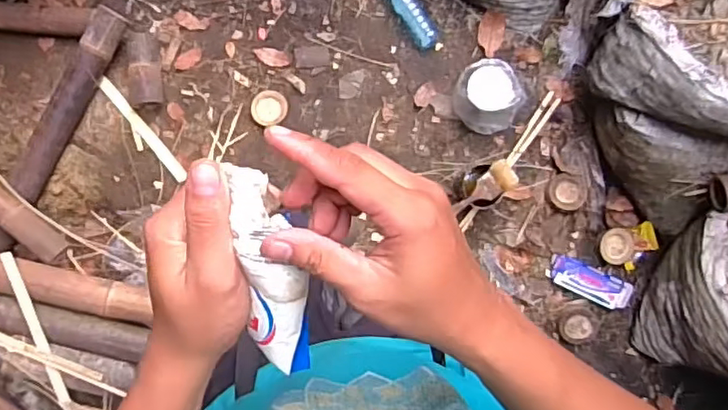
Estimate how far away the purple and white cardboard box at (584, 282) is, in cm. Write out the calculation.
Endpoints: (550, 264), (630, 301)
Physical size ≈ 21.8 cm
Size in pixels = √((630 - 550)² + (301 - 264)²) = 88 px
Focal length ≈ 600 px
Depth = focal length · physical size / size in pixels = 600 · 21.8 / 88 = 148.6 cm
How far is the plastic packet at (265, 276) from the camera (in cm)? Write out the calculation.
Endpoints: (256, 168), (289, 374)
Physical size ≈ 12.1 cm
Size in pixels = √((289 - 256)² + (374 - 168)²) = 209 px
Depth = focal length · physical size / size in pixels = 600 · 12.1 / 209 = 34.7 cm
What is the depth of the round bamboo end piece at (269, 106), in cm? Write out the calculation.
Endpoints: (250, 108), (288, 108)
Physical size ≈ 9.3 cm
Size in pixels = 288 - 250 = 38 px
Depth = focal length · physical size / size in pixels = 600 · 9.3 / 38 = 146.8 cm
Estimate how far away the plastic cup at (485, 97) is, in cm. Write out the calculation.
Endpoints: (488, 58), (488, 135)
Physical size ≈ 18.2 cm
Size in pixels = 135 - 58 = 77 px
Depth = focal length · physical size / size in pixels = 600 · 18.2 / 77 = 141.8 cm
